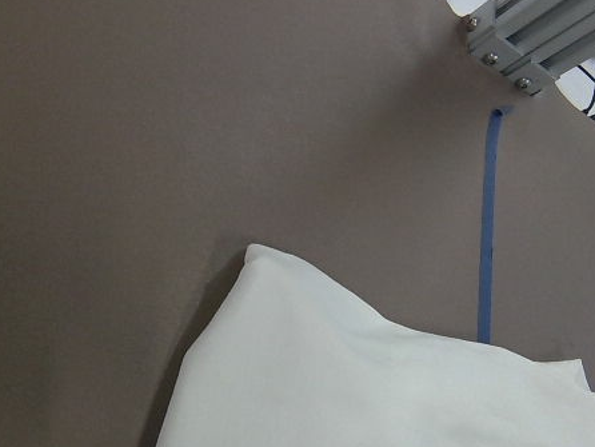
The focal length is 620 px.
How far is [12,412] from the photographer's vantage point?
200 millimetres

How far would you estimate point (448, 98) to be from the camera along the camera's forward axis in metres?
0.393

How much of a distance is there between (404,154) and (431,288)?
7.8 cm

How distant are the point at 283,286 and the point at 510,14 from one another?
0.771 feet

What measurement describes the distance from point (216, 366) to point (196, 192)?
75mm

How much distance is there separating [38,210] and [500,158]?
0.290 meters

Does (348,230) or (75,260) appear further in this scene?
(348,230)

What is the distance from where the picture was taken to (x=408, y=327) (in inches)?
12.29

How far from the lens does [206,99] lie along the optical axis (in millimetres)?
287

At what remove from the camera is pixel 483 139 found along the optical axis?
399mm

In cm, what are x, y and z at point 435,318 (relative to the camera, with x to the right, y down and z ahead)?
(7.2, 5.0, 32.5)

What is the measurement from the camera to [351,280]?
0.301 meters

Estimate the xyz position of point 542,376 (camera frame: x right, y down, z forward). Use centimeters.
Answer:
(14.1, 8.9, 35.8)

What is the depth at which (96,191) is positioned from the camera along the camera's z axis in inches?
9.55

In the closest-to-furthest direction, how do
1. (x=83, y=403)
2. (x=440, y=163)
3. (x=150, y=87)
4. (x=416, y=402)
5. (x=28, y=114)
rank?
(x=83, y=403), (x=28, y=114), (x=150, y=87), (x=416, y=402), (x=440, y=163)

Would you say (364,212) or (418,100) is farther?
(418,100)

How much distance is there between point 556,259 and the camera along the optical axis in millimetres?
403

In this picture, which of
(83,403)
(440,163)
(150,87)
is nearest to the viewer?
(83,403)

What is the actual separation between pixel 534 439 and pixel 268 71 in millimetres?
243

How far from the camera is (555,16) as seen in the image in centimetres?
38.0

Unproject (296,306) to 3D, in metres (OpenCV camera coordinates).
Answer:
(0.000, 0.037, 0.277)

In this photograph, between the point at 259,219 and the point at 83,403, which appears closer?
the point at 83,403

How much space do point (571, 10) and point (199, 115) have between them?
237 mm
